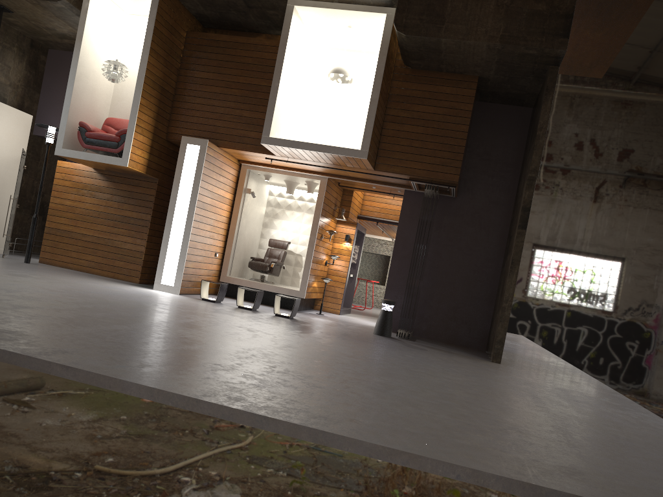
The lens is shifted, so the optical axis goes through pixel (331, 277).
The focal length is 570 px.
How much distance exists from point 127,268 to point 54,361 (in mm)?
8277

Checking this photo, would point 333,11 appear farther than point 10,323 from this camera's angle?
Yes

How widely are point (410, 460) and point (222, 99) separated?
981 cm

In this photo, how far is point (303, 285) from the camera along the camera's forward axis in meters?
12.5

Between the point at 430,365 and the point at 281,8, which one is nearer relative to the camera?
the point at 430,365

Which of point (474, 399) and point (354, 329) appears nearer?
point (474, 399)

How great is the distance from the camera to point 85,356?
4.43m

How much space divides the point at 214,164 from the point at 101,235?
291 cm

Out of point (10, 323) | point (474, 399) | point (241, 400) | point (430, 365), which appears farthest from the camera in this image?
point (430, 365)

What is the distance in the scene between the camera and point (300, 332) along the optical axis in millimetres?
8822

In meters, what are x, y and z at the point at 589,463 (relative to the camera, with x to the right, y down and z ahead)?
(1.84, 1.33, 4.10)

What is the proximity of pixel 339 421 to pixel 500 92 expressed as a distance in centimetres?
920

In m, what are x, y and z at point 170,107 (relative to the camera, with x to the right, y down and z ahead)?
(-3.34, -3.51, 11.89)

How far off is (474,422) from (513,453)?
2.50ft

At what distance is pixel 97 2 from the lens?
11282 millimetres

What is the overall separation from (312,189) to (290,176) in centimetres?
60

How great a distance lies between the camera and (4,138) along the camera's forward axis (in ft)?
40.6

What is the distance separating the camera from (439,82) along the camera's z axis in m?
10.7

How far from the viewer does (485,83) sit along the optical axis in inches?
430

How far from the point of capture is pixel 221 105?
38.3 feet

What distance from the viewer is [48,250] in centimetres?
1241

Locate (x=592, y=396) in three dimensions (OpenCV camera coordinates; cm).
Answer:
(356, 163, 784)

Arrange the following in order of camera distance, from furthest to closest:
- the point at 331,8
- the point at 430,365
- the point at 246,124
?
the point at 246,124 → the point at 331,8 → the point at 430,365
